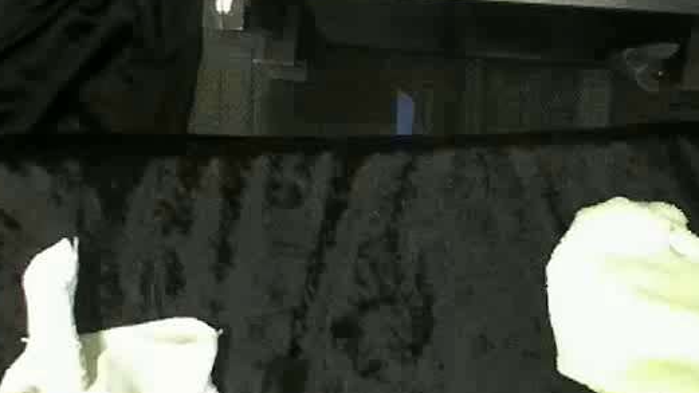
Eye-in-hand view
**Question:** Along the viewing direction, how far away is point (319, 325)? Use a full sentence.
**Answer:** The scene depth at point (319, 325) is 20.1 inches.

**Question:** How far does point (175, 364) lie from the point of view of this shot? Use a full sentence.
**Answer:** Measured from the camera, point (175, 364) is 20.0 inches away.

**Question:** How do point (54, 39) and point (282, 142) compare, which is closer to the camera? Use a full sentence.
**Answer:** Comparing how far point (54, 39) and point (282, 142) are from the camera, the nearer is point (282, 142).

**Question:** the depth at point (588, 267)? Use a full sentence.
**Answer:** The camera sees point (588, 267) at a depth of 18.0 inches.

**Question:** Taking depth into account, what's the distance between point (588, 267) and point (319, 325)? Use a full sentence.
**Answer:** The Euclidean distance from point (588, 267) to point (319, 325) measures 5.6 inches.

